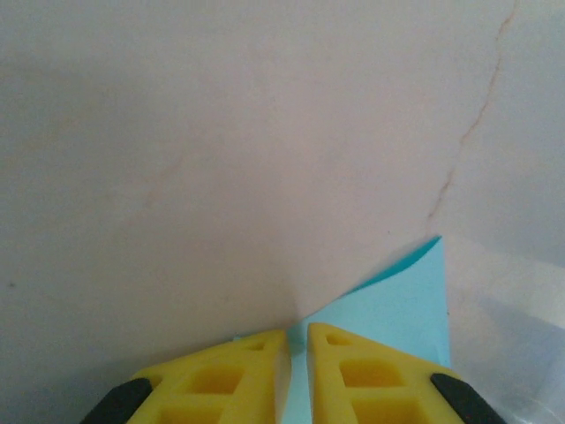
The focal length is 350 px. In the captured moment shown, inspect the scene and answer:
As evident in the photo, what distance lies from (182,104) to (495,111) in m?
0.110

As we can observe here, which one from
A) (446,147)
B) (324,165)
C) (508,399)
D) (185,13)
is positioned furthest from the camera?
(508,399)

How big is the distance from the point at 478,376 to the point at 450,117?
0.400 ft

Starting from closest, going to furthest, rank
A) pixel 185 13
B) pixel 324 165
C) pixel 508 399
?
pixel 185 13 < pixel 324 165 < pixel 508 399

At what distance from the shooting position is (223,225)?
7.6 centimetres

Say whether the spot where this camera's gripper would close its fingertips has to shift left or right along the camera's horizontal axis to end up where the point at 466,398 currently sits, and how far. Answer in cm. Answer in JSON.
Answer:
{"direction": "right", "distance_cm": 2.8}

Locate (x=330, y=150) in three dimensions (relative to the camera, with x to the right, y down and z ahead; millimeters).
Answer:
(12, -15, 87)

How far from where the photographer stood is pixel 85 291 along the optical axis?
0.064 meters

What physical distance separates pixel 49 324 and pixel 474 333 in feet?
0.502

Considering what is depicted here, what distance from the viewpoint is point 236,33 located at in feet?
0.226

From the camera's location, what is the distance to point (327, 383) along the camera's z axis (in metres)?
0.061

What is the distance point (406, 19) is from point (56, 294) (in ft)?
0.337

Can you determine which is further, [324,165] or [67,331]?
[324,165]

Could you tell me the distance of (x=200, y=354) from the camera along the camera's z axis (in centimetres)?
7.3

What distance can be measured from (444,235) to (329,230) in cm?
5.2

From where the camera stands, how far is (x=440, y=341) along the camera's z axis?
0.436 ft

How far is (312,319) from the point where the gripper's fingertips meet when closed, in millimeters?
9

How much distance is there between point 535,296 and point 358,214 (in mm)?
136

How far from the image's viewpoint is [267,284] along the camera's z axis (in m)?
0.086

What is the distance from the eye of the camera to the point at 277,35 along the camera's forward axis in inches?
2.89

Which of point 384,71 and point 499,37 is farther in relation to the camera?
point 499,37

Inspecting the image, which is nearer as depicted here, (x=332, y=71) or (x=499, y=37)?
(x=332, y=71)

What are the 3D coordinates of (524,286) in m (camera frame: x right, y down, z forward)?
(0.115, 0.036, 0.163)

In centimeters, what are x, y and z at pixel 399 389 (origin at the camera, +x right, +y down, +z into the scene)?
(2.0, 3.0, 5.9)

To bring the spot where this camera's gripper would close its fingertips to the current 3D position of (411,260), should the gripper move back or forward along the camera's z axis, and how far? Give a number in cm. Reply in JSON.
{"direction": "forward", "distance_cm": 2.0}

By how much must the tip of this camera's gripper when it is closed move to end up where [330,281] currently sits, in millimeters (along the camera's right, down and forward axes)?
(12, -16, 3)

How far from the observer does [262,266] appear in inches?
3.30
